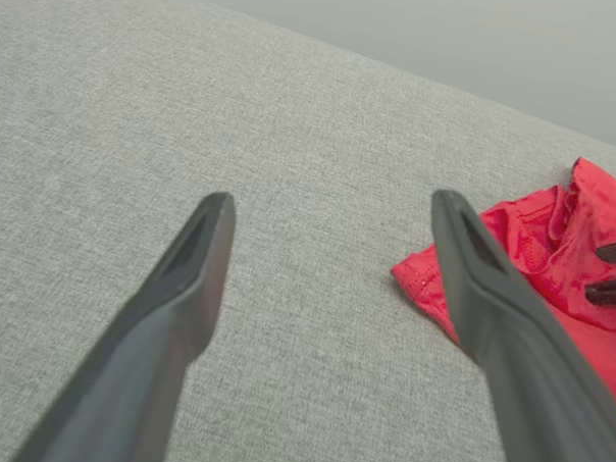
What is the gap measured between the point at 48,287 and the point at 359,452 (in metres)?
0.134

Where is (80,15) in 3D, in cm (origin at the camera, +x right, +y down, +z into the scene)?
(-16.8, -15.8, 35.0)

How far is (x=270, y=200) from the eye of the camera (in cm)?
25.5

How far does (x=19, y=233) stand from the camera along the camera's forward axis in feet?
0.690

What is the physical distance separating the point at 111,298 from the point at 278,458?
8.8cm

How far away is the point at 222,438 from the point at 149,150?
149 mm

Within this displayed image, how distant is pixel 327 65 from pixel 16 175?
9.39 inches

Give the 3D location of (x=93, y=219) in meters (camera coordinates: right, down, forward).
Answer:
(-0.096, -0.005, 0.223)

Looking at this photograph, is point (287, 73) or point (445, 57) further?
point (445, 57)

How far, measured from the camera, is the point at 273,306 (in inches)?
8.49

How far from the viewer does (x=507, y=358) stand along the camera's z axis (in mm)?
72

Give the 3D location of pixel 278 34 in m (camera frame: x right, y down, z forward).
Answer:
(-0.025, -0.168, 0.410)

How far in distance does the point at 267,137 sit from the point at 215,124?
31 millimetres

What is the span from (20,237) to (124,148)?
0.231 feet

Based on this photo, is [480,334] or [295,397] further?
[295,397]

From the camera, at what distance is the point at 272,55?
367mm

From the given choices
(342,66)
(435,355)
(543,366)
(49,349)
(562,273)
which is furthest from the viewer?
(342,66)

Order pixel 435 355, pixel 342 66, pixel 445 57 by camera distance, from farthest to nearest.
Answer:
pixel 445 57 → pixel 342 66 → pixel 435 355

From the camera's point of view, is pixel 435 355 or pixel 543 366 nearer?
pixel 543 366

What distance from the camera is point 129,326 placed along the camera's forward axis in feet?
0.244

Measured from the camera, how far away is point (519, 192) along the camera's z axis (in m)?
0.314

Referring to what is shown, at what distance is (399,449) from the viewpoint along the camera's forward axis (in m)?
0.191

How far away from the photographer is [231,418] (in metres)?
0.184
